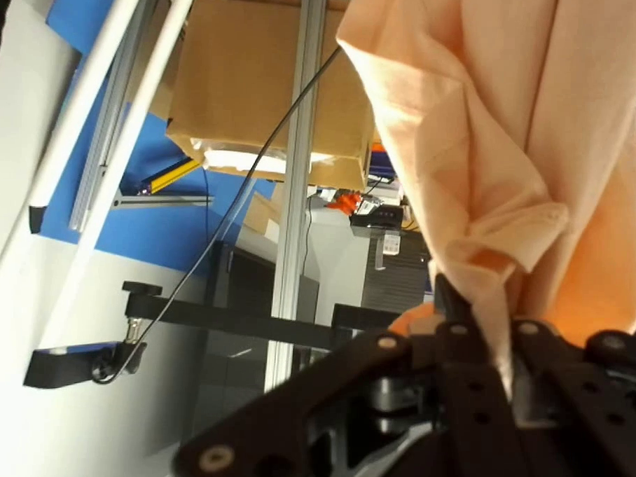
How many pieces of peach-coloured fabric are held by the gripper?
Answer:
The gripper is holding one piece of peach-coloured fabric.
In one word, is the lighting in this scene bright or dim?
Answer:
Bright
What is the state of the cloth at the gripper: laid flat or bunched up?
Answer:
Bunched up and creased
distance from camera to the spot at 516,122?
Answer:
14.9 cm
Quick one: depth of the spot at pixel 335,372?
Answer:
10.8 cm
